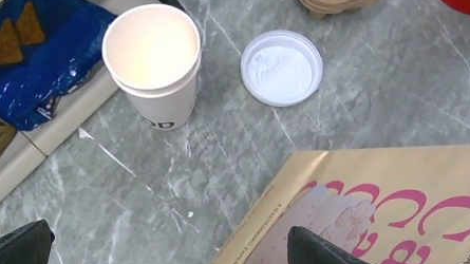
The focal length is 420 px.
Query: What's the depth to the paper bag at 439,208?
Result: 20.6 centimeters
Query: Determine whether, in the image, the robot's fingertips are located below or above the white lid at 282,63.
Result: Below
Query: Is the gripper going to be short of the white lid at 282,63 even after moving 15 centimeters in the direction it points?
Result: Yep
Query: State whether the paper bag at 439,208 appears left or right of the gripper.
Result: Right
